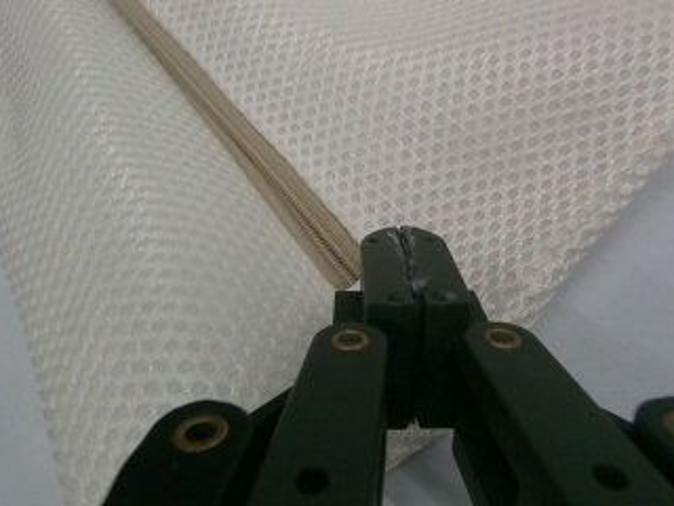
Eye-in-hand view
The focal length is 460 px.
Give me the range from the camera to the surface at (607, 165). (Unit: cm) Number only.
9.7
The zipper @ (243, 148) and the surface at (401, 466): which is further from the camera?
zipper @ (243, 148)
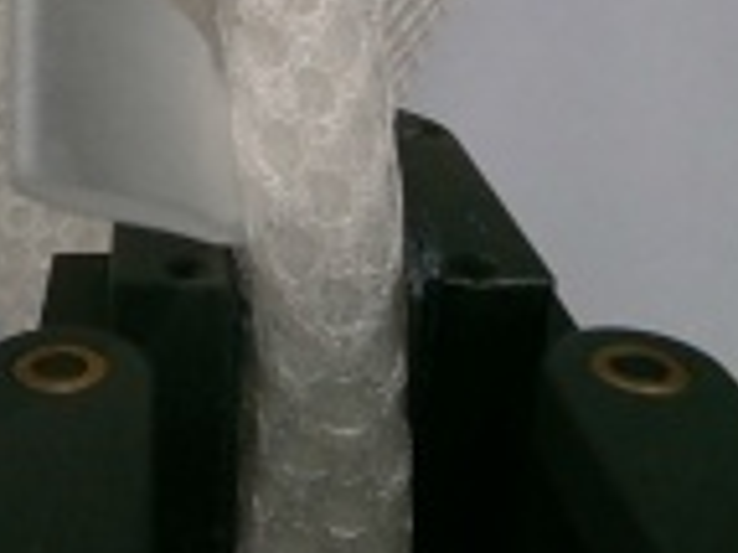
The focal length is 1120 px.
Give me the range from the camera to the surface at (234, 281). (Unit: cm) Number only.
8.7
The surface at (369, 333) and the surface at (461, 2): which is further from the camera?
surface at (461, 2)
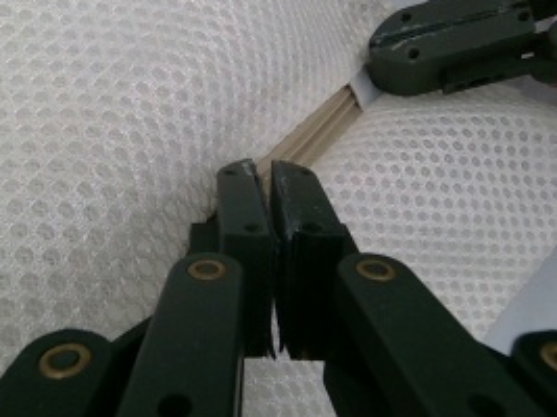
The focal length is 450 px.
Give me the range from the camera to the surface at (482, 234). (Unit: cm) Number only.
14.1
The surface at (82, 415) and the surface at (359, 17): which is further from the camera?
surface at (359, 17)
